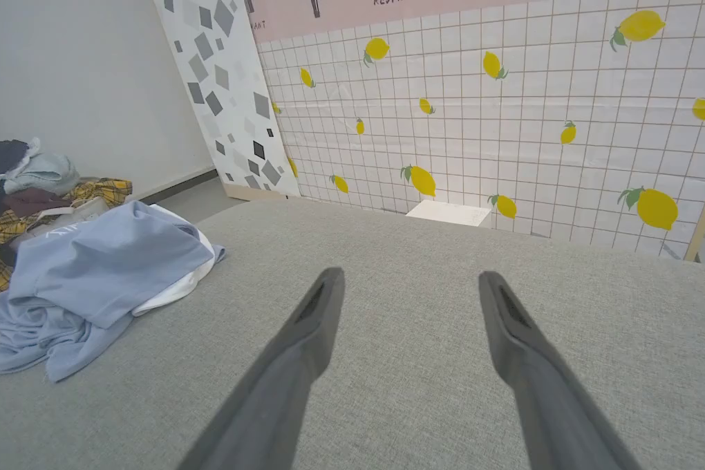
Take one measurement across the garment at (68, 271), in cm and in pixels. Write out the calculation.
Actual size: about 12.3 cm
Edges: (38, 237), (122, 332)
Size in the image = sqrt((122 - 38)^2 + (332 - 237)^2) = 127 px
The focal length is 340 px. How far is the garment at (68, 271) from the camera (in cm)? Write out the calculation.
Depth = focal length * actual size / size in the image = 340 * 12.3 / 127 = 32.9 cm
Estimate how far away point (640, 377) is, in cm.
22.8
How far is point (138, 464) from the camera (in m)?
0.227
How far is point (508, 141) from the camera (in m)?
0.847
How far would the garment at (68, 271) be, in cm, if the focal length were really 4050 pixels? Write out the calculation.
Depth = focal length * actual size / size in the image = 4050 * 12.3 / 127 = 392.2 cm
